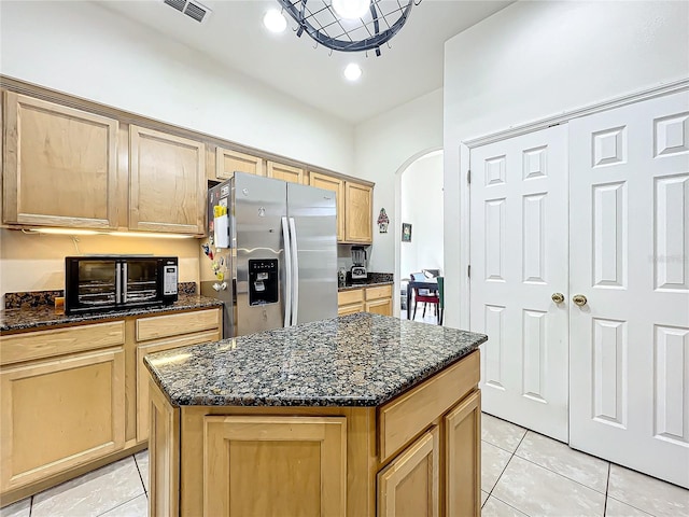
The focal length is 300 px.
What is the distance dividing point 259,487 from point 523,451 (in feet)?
6.23

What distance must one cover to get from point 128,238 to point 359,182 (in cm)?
255

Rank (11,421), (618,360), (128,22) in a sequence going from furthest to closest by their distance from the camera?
(128,22) > (618,360) > (11,421)

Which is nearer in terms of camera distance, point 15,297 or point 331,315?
point 15,297

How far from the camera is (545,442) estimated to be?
2.02 meters

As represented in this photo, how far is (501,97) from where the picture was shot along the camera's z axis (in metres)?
2.25

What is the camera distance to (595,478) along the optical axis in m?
1.69

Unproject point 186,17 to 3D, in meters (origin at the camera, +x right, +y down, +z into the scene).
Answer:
(-1.23, -1.87, 2.36)

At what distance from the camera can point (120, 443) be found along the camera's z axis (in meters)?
1.82

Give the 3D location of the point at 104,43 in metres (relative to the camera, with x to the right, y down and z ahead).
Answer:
(-1.80, -1.62, 2.29)

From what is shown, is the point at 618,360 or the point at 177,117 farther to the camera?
the point at 177,117

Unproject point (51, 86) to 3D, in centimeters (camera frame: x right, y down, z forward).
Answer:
(-201, -118, 208)

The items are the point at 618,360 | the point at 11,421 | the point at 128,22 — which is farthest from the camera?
the point at 128,22

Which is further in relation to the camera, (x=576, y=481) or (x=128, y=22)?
(x=128, y=22)

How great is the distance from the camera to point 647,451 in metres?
1.69

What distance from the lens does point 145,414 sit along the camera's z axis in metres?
1.92

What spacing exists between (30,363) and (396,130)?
383 centimetres

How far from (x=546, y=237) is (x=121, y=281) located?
2789 millimetres

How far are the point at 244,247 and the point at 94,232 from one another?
1.00m

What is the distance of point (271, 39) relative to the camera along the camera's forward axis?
2.59 m

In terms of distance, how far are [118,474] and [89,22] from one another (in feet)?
10.1

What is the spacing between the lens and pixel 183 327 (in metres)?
2.08

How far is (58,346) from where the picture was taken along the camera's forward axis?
5.31ft
